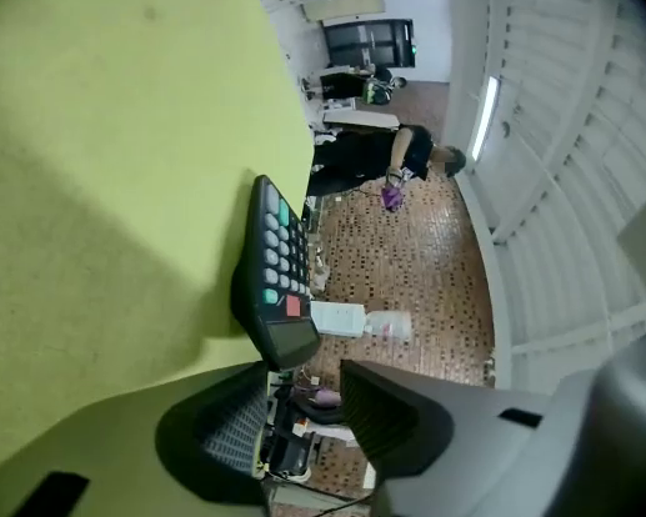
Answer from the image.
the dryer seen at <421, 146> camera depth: Dryer not found.
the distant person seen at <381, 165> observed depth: 130 cm.
